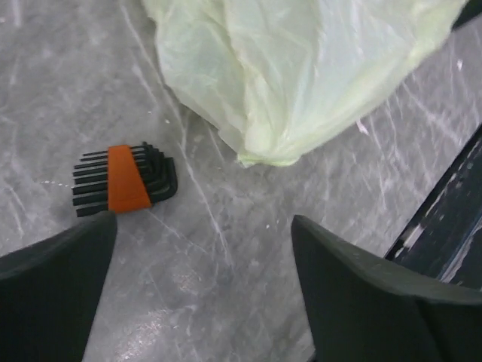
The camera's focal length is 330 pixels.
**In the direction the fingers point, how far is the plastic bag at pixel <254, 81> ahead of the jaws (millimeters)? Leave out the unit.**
103

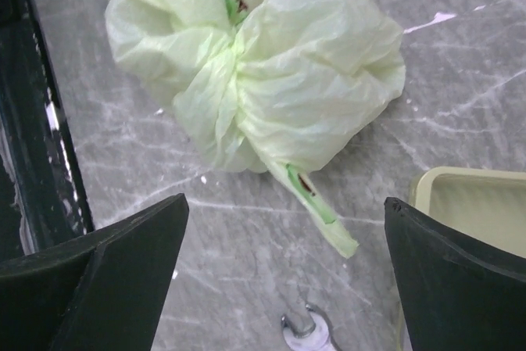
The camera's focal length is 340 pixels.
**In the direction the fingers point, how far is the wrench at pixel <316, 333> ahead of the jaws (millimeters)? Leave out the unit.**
6

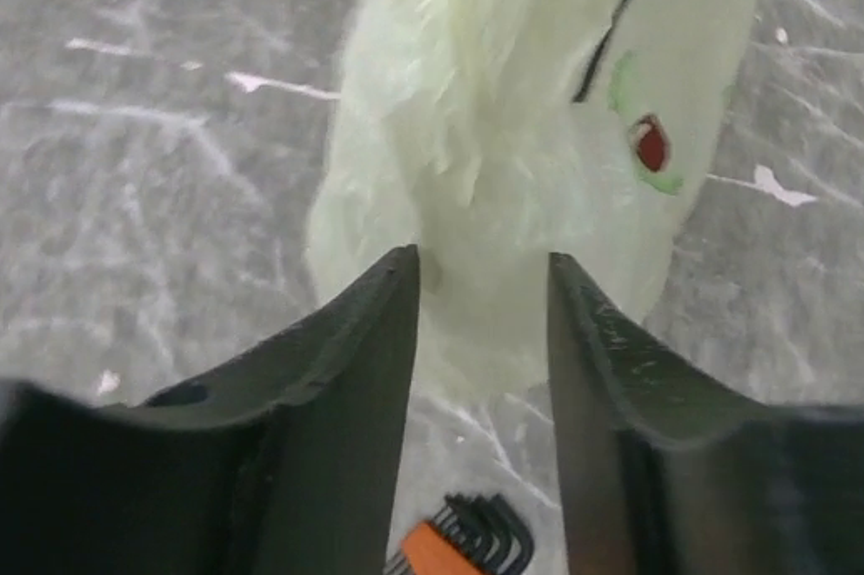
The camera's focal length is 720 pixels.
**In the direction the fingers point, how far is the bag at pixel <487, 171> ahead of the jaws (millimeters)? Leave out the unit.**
20

